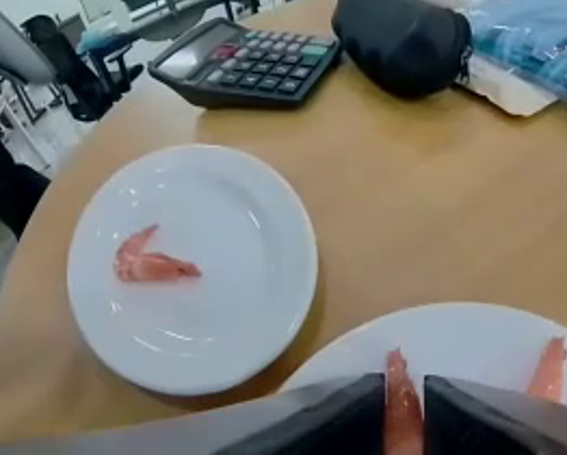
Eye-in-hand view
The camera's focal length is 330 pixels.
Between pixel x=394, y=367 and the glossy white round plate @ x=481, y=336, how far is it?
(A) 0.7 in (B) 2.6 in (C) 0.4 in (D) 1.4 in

D

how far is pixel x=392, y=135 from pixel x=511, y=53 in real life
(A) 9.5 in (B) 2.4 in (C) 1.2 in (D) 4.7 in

D

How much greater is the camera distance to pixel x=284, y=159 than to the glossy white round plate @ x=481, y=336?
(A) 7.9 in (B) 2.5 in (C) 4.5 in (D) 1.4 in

C

